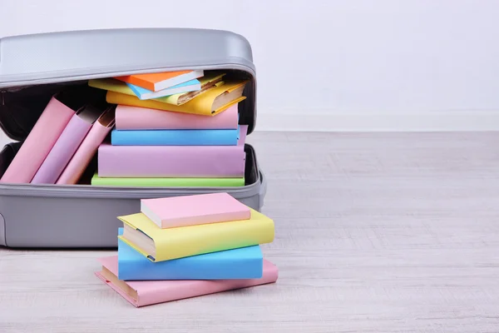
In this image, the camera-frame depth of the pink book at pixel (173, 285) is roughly 1.62 m.
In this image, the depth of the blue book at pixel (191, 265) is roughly 1.62 m.
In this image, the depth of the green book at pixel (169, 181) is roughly 1.79 m.
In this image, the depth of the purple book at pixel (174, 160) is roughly 1.78 m.
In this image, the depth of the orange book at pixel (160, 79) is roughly 1.72 m.
